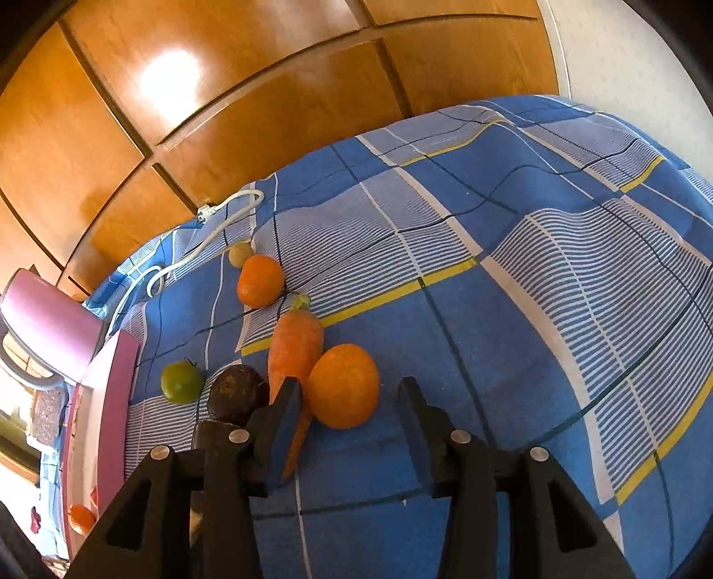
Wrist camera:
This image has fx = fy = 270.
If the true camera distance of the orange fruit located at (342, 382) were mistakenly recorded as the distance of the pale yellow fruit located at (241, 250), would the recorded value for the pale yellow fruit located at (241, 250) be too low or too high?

Too low

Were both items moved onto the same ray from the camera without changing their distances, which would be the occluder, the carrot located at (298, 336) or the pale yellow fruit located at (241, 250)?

The carrot

